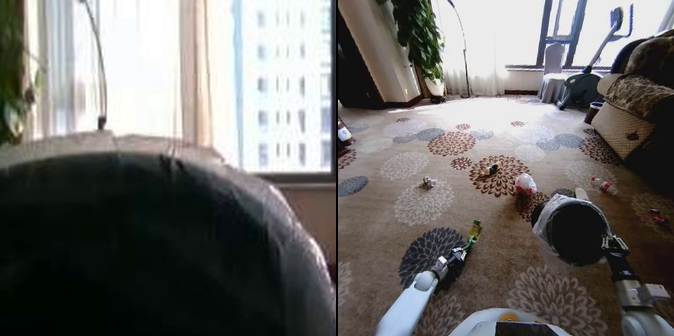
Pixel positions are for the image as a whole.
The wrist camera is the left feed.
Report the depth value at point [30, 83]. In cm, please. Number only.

349.2

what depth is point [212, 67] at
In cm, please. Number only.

361.6

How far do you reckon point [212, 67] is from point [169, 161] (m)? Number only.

3.397

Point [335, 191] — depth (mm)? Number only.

3463

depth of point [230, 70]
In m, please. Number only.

3.741

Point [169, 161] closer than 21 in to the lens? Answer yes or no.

Yes.

